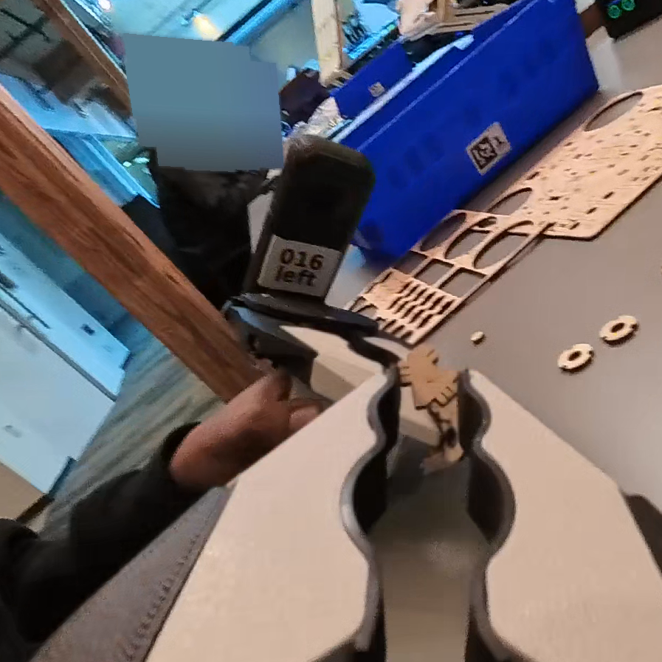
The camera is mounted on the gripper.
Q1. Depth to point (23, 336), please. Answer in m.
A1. 5.303 metres.

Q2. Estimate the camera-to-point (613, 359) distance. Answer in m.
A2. 0.258 metres.

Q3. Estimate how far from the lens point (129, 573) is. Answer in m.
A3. 0.081 metres.

